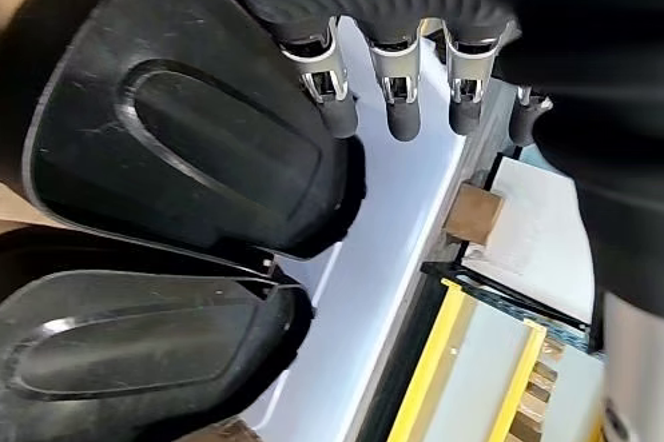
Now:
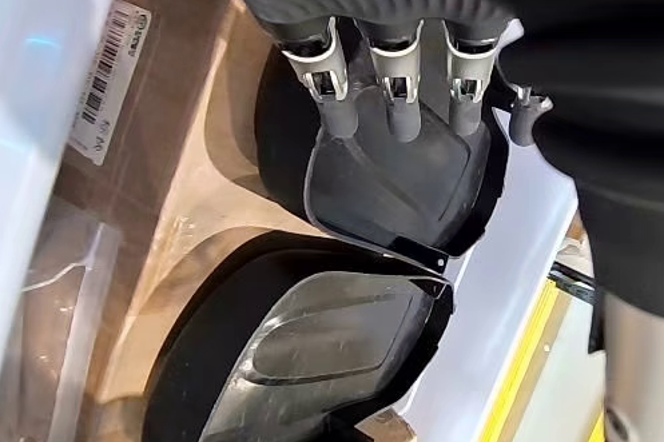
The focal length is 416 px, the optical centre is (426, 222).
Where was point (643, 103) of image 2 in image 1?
on the gripper
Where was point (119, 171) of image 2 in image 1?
out of view
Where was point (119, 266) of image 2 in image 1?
out of view
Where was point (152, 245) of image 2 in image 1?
out of view
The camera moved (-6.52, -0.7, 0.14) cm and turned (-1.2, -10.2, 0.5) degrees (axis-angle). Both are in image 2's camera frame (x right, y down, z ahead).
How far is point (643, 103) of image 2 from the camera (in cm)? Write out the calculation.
Match in image 1: it moves with the camera, so can't triangulate
Depth ≈ 5.0 cm
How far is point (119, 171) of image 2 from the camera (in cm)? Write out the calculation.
Match in image 1: out of view, so can't triangulate
Depth ≈ 20.2 cm
